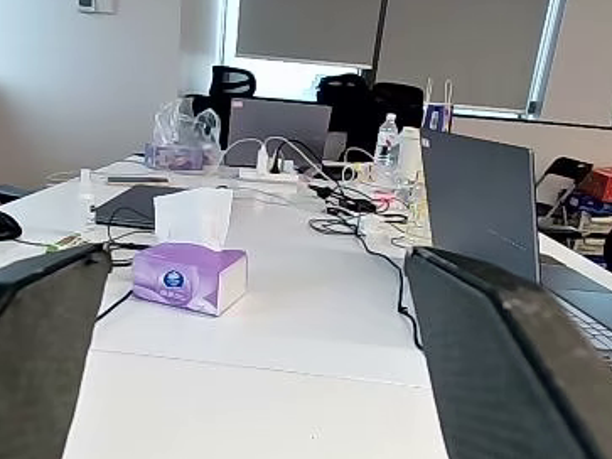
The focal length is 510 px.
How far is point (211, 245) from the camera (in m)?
0.646
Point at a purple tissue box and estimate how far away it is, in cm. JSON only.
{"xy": [186, 275], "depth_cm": 61.5}
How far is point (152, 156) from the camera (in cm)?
160.5
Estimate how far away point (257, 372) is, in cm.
50.9
